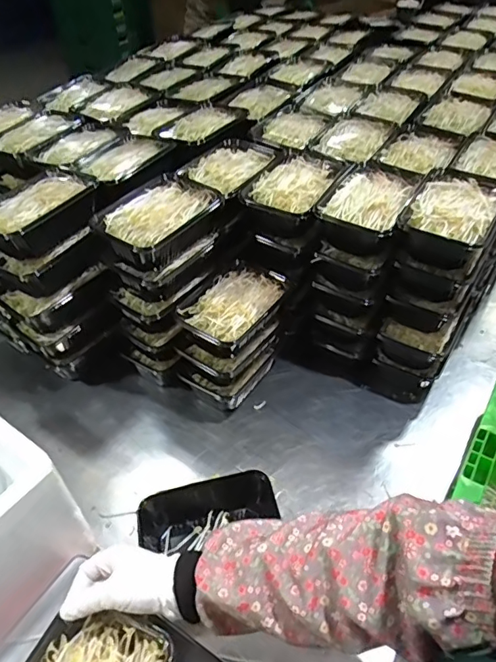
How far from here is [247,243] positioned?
814mm

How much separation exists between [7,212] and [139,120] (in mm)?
386

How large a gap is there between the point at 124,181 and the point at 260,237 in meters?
0.238

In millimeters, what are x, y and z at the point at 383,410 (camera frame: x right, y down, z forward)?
(233, 137, 845)

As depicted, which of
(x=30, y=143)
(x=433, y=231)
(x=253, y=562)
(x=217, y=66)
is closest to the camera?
(x=253, y=562)

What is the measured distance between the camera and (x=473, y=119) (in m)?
0.944

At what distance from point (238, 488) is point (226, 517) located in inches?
1.84

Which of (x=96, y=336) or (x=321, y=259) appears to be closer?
(x=321, y=259)

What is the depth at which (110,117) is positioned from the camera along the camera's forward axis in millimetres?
1011

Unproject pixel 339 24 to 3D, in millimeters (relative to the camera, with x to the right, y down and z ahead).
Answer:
(250, -843, 1351)

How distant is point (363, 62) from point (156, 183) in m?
0.716

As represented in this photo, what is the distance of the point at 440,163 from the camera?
80.1 cm

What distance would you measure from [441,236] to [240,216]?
0.303 m

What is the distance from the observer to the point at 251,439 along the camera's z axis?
2.636ft

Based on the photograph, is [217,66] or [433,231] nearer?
[433,231]

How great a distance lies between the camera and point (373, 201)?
72.7cm

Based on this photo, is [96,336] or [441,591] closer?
[441,591]

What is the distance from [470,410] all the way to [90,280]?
68.9 centimetres

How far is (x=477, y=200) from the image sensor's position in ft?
2.328

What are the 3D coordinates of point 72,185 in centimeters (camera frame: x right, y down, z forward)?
(-27.3, -22.7, 76.5)

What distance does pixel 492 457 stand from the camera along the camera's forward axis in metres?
0.690

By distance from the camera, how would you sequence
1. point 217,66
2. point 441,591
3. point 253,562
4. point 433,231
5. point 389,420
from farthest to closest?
1. point 217,66
2. point 389,420
3. point 433,231
4. point 253,562
5. point 441,591

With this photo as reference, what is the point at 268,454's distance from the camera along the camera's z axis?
0.783 m
